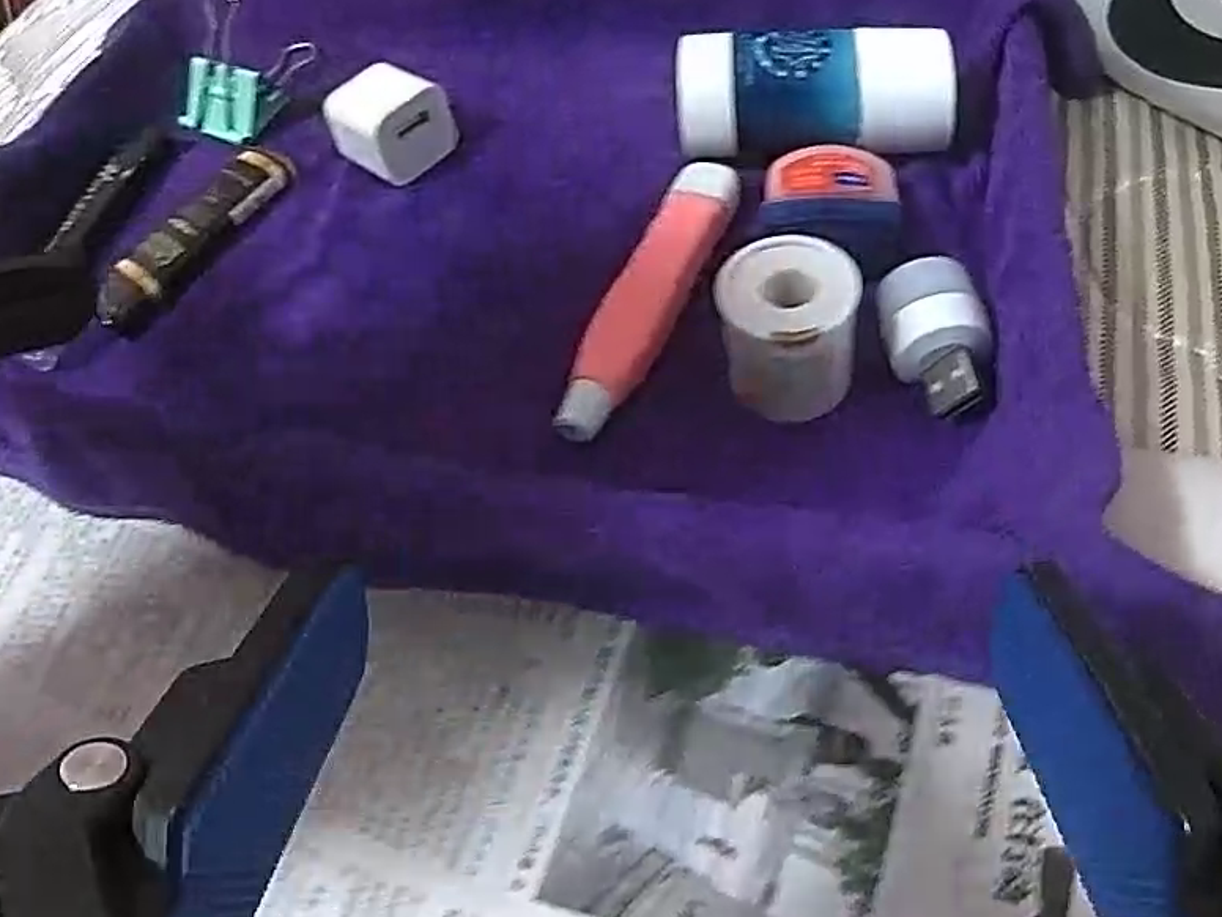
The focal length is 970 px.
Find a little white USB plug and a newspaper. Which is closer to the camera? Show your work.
Little white USB plug: at (933, 322), depth ≈ 20.5 cm
Newspaper: at (665, 902), depth ≈ 15.4 cm
Comparison: 15.4 < 20.5
Answer: newspaper
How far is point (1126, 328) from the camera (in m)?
0.231
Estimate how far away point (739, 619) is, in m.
0.180
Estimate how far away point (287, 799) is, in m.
0.077
